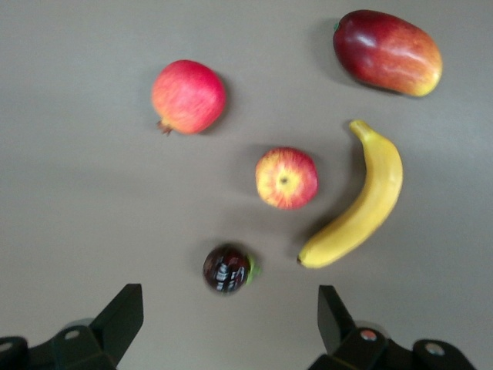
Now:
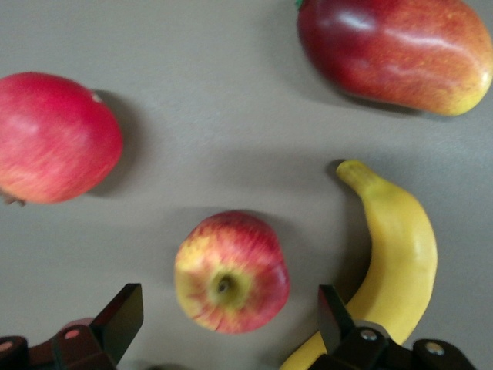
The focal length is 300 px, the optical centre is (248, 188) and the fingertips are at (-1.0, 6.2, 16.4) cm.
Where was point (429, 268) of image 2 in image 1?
[397, 183]
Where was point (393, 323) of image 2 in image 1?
[373, 212]
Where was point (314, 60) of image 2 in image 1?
[341, 60]
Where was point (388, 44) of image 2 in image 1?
[382, 55]
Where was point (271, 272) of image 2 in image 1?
[310, 175]
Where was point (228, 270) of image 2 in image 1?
[288, 172]
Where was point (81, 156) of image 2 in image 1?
[213, 107]
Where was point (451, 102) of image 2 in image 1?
[416, 88]
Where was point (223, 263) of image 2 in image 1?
[285, 168]
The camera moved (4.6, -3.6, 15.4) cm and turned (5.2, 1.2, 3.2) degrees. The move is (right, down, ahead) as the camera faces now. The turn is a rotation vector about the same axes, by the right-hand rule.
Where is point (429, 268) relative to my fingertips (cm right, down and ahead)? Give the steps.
In image 1: (397, 183)
Lens distortion: small
With the camera's turn undone = (397, 183) rotated by (-5.2, -1.2, -3.2) degrees = (390, 202)
Disparity in y = 202 - 268 = -66 px
Pixels from centre = 202 - 188 = 14 px
Depth = (focal length * move down - pixels from centre * move ahead) / disparity = (300 * (-3.6) - 14 * 15.4) / (-66) = (-1080 - 215.6) / (-66) = -1295.6 / (-66) = 19.6 cm
Right of the camera = (x - centre x) * depth / focal length = (429 - 248) * 19.6 / 300 = 11.8 cm
Down from the camera = (y - centre y) * depth / focal length = (268 - 188) * 19.6 / 300 = 5.2 cm
Offset = (right, down, depth) - fingertips = (11.8, 5.2, 19.6) - (-1.0, 6.2, 16.4) = (12.8, -1.0, 3.2) cm
Between the fingers? no
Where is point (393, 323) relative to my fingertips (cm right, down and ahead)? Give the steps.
In image 1: (373, 212)
Lens distortion: small
With the camera's turn undone = (373, 212) rotated by (-5.2, -1.2, -3.2) degrees = (369, 232)
Disparity in y = 232 - 323 = -91 px
Pixels from centre = 232 - 188 = 44 px
Depth = (focal length * move down - pixels from centre * move ahead) / disparity = (300 * (-3.6) - 44 * 15.4) / (-91) = (-1080 - 677.6) / (-91) = -1757.6 / (-91) = 19.3 cm
Right of the camera = (x - centre x) * depth / focal length = (393 - 248) * 19.3 / 300 = 9.3 cm
Down from the camera = (y - centre y) * depth / focal length = (323 - 188) * 19.3 / 300 = 8.7 cm
Offset = (right, down, depth) - fingertips = (9.3, 8.7, 19.3) - (-1.0, 6.2, 16.4) = (10.3, 2.5, 2.9) cm
Between the fingers? no
